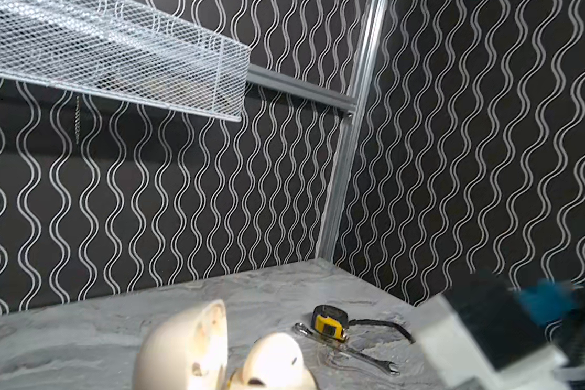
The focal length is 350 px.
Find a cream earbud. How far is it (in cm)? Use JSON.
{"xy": [277, 349], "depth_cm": 8.6}
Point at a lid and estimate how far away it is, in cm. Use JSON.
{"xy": [182, 351], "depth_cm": 7.4}
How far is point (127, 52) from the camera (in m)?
0.435
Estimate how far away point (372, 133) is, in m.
0.941
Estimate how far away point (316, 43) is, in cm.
83.4
